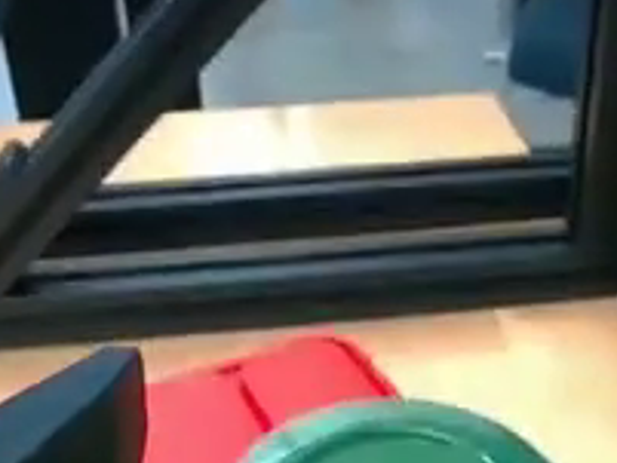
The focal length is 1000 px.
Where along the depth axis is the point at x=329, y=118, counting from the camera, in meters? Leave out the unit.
0.478

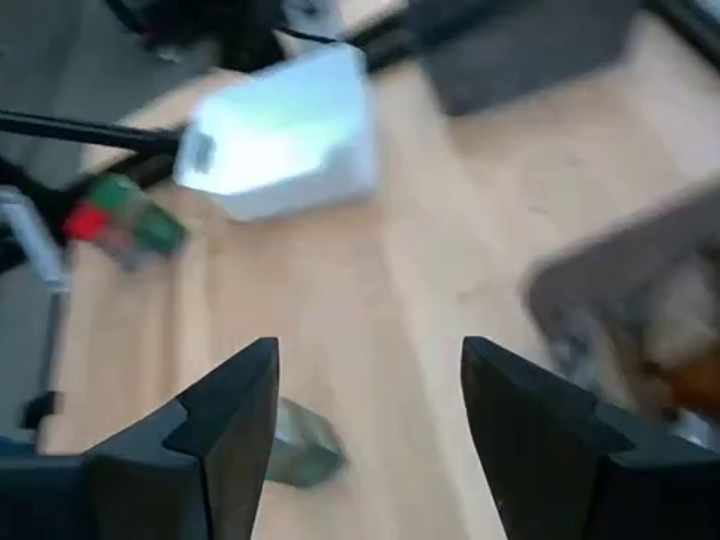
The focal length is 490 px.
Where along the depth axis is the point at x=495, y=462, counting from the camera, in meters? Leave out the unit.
0.090

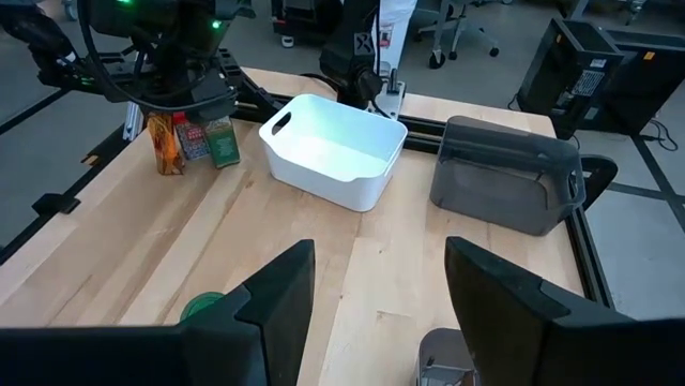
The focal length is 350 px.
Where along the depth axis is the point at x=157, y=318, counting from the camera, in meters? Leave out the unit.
0.391

